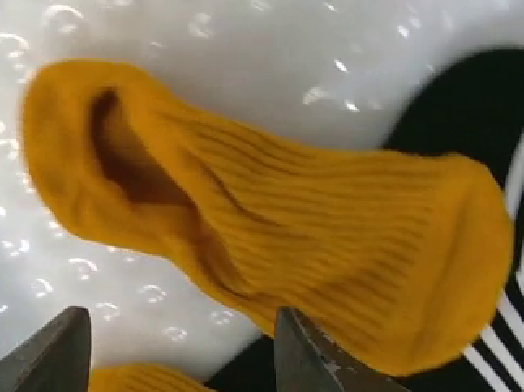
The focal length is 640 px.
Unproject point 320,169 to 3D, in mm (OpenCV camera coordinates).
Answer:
(16, -7, 177)

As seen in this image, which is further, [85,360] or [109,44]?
[109,44]

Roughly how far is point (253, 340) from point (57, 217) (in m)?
0.08

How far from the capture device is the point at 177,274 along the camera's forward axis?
0.21 meters

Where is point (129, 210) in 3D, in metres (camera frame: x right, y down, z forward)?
(-0.037, 0.004, 0.173)

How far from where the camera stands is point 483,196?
0.18m

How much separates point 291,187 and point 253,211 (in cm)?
1.2

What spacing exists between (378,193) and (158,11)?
0.08 m

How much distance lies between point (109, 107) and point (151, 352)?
94 mm

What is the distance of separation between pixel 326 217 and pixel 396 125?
0.03 metres

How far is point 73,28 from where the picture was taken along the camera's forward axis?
17.6cm

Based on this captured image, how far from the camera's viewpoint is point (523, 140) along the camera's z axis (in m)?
0.18

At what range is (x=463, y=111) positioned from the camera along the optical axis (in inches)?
7.02

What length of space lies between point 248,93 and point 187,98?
0.02 meters

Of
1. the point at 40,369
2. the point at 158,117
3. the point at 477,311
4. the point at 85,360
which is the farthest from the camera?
the point at 477,311

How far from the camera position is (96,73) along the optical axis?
0.521 ft

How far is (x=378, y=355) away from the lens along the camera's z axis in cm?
19.0

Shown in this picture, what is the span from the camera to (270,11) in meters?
0.18

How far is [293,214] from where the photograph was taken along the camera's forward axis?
175 millimetres

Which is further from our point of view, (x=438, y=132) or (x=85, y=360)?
(x=438, y=132)

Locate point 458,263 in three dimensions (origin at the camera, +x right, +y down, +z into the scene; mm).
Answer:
(55, 19, 183)

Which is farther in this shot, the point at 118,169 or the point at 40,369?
the point at 118,169

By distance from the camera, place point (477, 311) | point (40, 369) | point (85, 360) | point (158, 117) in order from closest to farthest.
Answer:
1. point (40, 369)
2. point (85, 360)
3. point (158, 117)
4. point (477, 311)
